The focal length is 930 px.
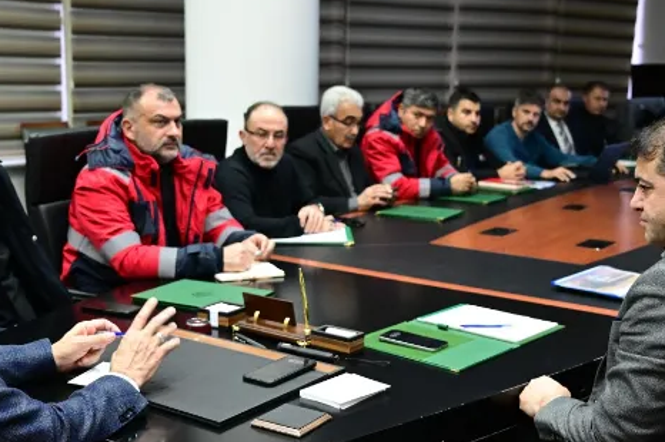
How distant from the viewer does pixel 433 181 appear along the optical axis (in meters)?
4.76

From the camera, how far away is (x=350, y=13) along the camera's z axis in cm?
831

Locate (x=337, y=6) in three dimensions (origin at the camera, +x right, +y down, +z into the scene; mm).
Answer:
(49, -1897, 8216)

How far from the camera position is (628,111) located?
8.12 m

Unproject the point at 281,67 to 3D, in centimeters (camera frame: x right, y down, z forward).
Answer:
(-29, -88, 535)

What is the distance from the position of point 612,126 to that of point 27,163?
611 cm

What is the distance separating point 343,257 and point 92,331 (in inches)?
48.7

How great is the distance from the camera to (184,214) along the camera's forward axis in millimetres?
3519

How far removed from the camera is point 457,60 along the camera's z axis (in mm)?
9071

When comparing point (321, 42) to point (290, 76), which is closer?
point (290, 76)

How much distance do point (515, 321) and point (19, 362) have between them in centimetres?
120

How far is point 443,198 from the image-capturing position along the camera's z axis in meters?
4.67

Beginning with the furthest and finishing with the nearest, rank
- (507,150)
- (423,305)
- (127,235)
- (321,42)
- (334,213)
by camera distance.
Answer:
(321,42)
(507,150)
(334,213)
(127,235)
(423,305)

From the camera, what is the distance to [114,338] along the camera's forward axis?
217 centimetres

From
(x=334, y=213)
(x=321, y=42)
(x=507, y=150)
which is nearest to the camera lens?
(x=334, y=213)

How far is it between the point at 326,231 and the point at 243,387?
1780mm

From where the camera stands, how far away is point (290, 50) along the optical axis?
5.36m

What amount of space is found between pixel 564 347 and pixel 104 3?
541cm

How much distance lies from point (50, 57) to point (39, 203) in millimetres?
3723

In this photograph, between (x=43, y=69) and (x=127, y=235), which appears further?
(x=43, y=69)

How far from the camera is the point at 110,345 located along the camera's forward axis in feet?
7.14

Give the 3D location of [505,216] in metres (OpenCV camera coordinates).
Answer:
(0.78, -0.02, 4.15)
